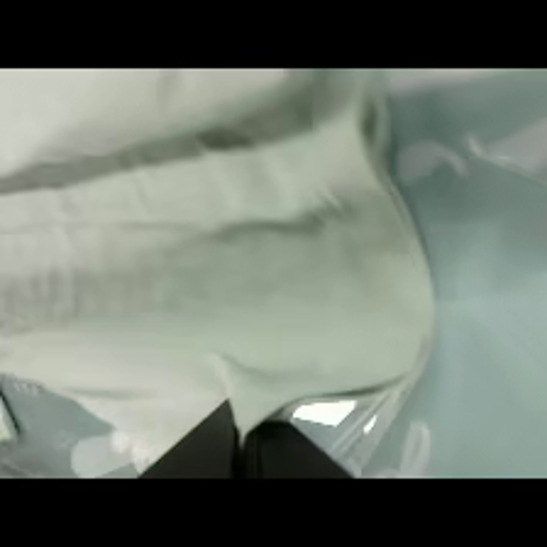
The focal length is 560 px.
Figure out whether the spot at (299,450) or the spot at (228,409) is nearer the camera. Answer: the spot at (299,450)
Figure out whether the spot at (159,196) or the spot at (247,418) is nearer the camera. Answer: the spot at (247,418)
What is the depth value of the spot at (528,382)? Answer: 183 mm
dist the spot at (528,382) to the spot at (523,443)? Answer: 25 mm
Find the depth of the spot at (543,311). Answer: 170 mm
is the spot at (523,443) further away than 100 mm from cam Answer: yep
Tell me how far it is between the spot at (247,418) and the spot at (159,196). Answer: 119 mm
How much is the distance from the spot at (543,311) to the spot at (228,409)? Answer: 101 mm
